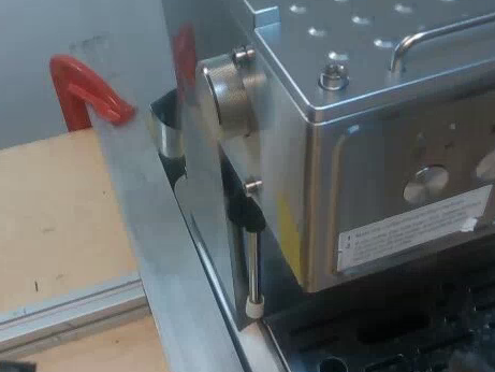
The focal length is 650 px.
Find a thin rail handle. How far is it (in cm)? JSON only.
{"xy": [470, 25], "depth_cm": 22.4}
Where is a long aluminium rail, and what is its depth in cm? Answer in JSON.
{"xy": [10, 331], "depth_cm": 52.7}
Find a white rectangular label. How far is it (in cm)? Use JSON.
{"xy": [411, 229], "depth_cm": 27.4}
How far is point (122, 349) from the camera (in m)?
0.541
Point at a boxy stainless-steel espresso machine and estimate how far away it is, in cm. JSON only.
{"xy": [384, 123], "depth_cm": 22.3}
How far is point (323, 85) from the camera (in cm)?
21.8
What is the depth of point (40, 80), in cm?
81.6
